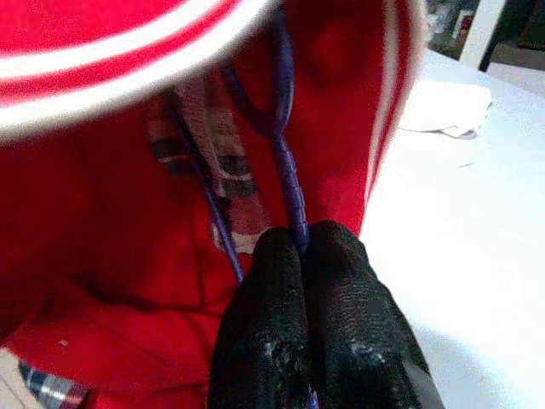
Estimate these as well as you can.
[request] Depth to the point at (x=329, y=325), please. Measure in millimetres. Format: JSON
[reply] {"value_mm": 61}
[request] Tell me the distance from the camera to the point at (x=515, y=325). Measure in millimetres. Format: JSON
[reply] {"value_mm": 283}
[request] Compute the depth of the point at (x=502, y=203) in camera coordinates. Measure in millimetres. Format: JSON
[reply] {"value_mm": 398}
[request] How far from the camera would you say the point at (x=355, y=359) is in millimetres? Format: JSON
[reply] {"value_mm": 55}
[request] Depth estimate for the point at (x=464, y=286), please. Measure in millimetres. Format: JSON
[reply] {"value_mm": 310}
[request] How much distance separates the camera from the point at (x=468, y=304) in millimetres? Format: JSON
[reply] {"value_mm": 296}
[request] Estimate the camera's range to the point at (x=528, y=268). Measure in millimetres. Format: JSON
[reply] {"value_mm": 328}
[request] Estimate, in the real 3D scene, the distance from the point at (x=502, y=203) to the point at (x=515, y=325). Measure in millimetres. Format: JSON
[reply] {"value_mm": 165}
